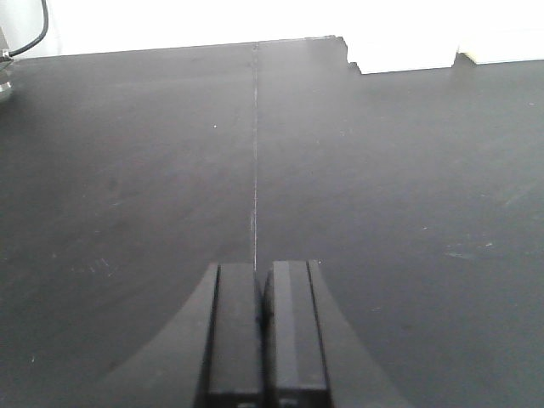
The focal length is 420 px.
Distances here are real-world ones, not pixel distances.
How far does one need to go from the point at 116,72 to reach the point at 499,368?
0.650 meters

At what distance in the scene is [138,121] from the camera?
52.9 cm

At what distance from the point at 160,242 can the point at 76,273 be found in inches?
2.55

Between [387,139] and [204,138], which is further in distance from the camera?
[204,138]

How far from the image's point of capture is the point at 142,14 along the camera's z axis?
0.752 m

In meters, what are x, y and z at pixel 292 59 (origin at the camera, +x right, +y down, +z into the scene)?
(0.050, -0.202, 0.677)

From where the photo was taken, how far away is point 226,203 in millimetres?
376

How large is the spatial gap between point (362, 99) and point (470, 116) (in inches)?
4.95

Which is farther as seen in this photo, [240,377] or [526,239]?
[526,239]

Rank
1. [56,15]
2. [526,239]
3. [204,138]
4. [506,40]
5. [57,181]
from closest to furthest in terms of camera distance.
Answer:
1. [526,239]
2. [57,181]
3. [204,138]
4. [506,40]
5. [56,15]

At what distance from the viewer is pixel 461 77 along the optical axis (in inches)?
22.25

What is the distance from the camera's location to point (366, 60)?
23.26 inches

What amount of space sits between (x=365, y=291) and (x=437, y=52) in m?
0.429

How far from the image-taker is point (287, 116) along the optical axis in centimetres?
51.2

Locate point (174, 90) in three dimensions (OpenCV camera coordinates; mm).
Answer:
(-126, -136, 606)

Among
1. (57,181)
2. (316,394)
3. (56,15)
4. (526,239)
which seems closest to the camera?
(316,394)

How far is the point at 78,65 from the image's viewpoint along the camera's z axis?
0.725m

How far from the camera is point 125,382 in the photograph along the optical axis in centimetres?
6.8

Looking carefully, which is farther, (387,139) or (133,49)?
(133,49)

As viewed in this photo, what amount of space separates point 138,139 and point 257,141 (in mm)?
140

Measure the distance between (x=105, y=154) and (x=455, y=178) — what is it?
35.8 centimetres

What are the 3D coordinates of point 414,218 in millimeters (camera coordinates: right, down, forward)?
(123, 27, 341)

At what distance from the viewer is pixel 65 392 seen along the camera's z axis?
9.57 inches
